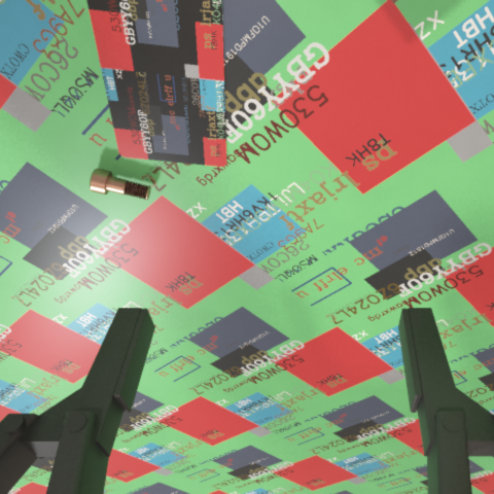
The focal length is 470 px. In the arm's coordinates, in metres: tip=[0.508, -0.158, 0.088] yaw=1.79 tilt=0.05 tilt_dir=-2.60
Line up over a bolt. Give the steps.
Bolt: at (116, 184)
Spot straight below the gripper: (295, 129)
Gap right in the picture ≈ -0.092 m
Gap up in the picture ≈ -0.027 m
Picture right, in the arm's axes = (cos(yaw), sin(yaw)) = (cos(1.79), sin(1.79)) = (-0.217, 0.976)
Picture up, in the arm's axes = (-sin(yaw), cos(yaw)) = (-0.976, -0.217)
Move = gap right * picture right + gap up * picture up = -0.092 * (-0.217, 0.976) + (-0.027) * (-0.976, -0.217) = (0.046, -0.084) m
Target = tip + move = (0.508, -0.158) + (0.046, -0.084) = (0.554, -0.242) m
Length of the move = sqrt(0.046^2 + (-0.084)^2) = 0.096 m
Lined up before moving (within 0.02 m)? 0.096 >= 0.02, so no
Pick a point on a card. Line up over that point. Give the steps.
Card: at (164, 77)
Spot straight below the gripper: (295, 129)
Gap right in the picture ≈ -0.058 m
Gap up in the picture ≈ 0.026 m
Picture right, in the arm's axes = (cos(yaw), sin(yaw)) = (cos(1.79), sin(1.79)) = (-0.217, 0.976)
Picture up, in the arm's axes = (-sin(yaw), cos(yaw)) = (-0.976, -0.217)
Move = gap right * picture right + gap up * picture up = -0.058 * (-0.217, 0.976) + 0.026 * (-0.976, -0.217) = (-0.013, -0.062) m
Target = tip + move = (0.508, -0.158) + (-0.013, -0.062) = (0.495, -0.220) m
Length of the move = sqrt((-0.013)^2 + (-0.062)^2) = 0.063 m
Lined up before moving (within 0.02 m)? 0.063 >= 0.02, so no
